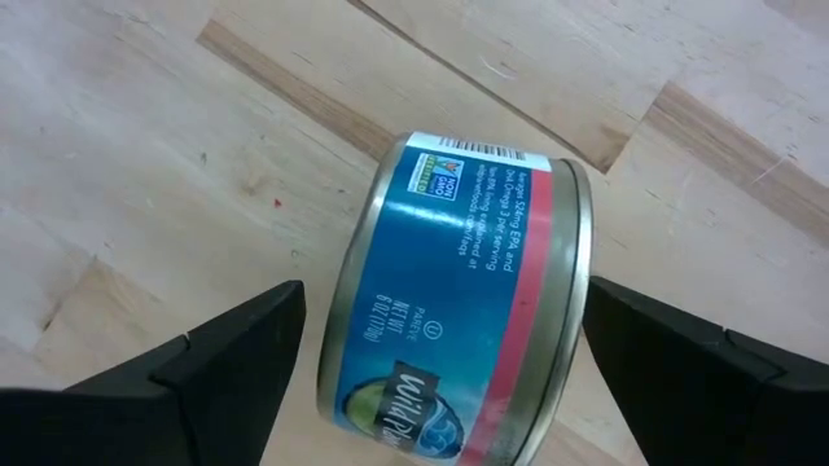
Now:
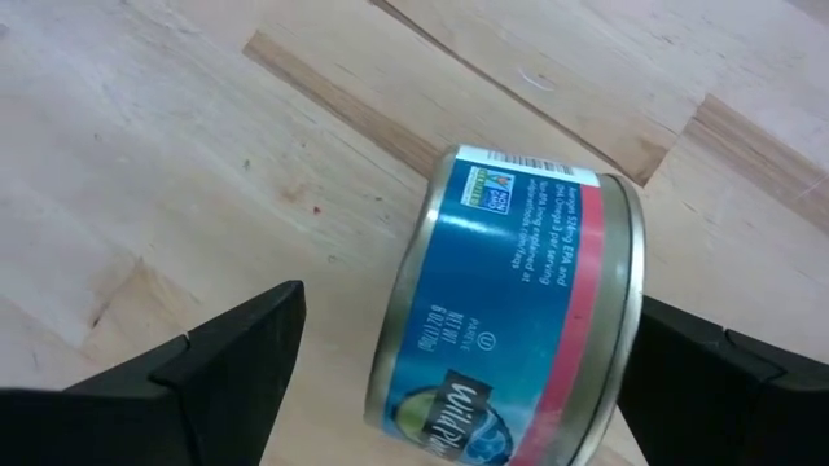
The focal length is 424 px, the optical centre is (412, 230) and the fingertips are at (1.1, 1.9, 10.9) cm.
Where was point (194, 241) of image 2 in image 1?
[152, 238]
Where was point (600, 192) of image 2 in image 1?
[551, 176]
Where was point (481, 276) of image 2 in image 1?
[427, 264]
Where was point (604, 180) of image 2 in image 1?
[556, 165]
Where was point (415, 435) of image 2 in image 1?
[367, 428]
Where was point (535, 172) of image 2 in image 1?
[486, 158]
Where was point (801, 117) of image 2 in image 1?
[757, 103]
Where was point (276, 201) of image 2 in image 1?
[235, 195]
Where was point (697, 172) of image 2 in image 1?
[658, 159]
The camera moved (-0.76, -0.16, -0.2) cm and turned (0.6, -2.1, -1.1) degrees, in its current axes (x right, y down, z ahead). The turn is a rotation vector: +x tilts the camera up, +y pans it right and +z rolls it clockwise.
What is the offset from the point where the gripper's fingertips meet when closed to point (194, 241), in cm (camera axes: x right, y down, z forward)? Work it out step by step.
Same point in image 1: (152, 238)
Lens distortion: small, but there's too little parallax to triangulate reliably
Depth by eye ~ 16.2 cm
Right of the camera = (x - centre x) * depth / focal length = (194 - 412) * 16.2 / 424 = -8.3 cm
Down from the camera = (y - centre y) * depth / focal length = (241 - 230) * 16.2 / 424 = 0.4 cm
Offset = (right, down, depth) - fingertips = (-8.3, 0.4, 16.2) - (1.1, 1.9, 10.9) = (-9.4, -1.5, 5.3) cm
Between the fingers? no
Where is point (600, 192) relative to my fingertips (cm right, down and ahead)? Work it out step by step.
Same point in image 1: (551, 176)
Lens distortion: small
Corrected for the turn = (551, 176) rotated by (-0.6, 2.1, 1.1) degrees = (569, 183)
Shift in x = 569 - 600 = -31 px
Pixels from centre = 569 - 412 = 157 px
Depth = (focal length * move right - pixels from centre * move ahead) / shift = (424 * (-0.76) - 157 * (-0.2)) / (-31) = (-322.24 - (-31.4)) / (-31) = -290.84 / (-31) = 9.4 cm
Right of the camera = (x - centre x) * depth / focal length = (600 - 412) * 9.4 / 424 = 4.2 cm
Down from the camera = (y - centre y) * depth / focal length = (192 - 230) * 9.4 / 424 = -0.8 cm
Offset = (right, down, depth) - fingertips = (4.2, -0.8, 9.4) - (1.1, 1.9, 10.9) = (3.1, -2.7, -1.5) cm
Between the fingers? no
